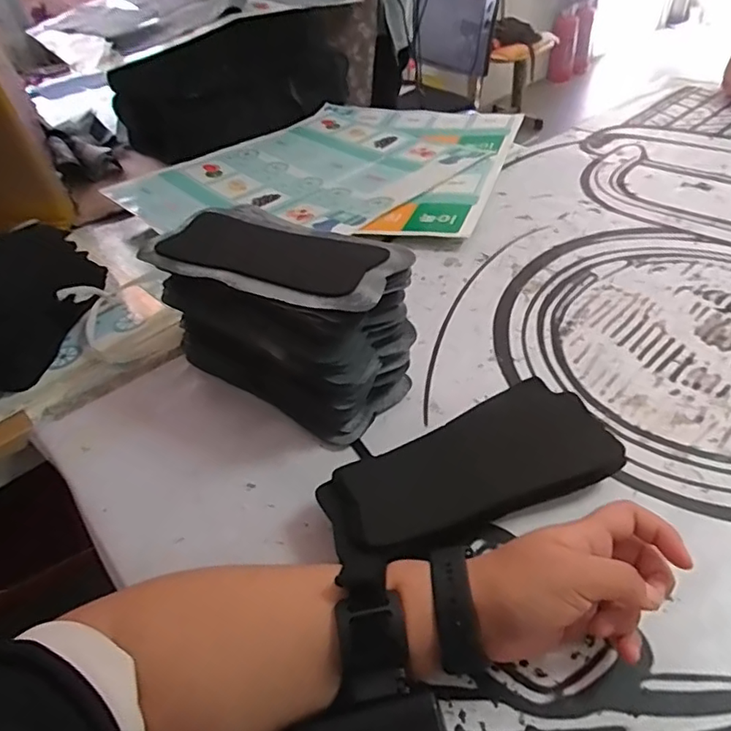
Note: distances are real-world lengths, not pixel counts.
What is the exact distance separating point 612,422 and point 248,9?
2.646 feet

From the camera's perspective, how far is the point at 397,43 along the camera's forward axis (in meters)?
1.219

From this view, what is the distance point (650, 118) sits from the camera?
90.1 cm

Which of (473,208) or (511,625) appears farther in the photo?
(473,208)

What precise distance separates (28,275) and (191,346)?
7.08 inches

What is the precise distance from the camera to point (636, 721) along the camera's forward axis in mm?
300

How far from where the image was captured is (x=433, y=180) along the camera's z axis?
31.09 inches

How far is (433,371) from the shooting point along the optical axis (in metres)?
0.517

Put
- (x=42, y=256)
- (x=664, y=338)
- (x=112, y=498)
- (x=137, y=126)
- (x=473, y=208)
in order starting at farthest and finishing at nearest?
(x=137, y=126) → (x=473, y=208) → (x=42, y=256) → (x=664, y=338) → (x=112, y=498)

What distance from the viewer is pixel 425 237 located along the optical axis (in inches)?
26.55

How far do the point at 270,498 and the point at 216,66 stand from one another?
761mm

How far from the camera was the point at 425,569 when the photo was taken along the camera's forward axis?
0.312m

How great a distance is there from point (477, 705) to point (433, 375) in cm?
27.3

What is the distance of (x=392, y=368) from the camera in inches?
18.34

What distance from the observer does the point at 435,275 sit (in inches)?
24.63

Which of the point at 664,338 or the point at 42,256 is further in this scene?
the point at 42,256

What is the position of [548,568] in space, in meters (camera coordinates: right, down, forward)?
(0.095, 0.105, 0.282)

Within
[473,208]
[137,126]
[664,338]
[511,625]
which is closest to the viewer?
[511,625]

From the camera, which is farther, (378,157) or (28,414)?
(378,157)

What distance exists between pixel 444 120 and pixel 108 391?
74.4cm

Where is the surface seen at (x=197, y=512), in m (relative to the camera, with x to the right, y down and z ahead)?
(-0.131, 0.115, 0.427)

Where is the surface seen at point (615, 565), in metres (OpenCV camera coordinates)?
(0.129, 0.103, 0.281)

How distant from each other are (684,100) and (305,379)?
36.27 inches
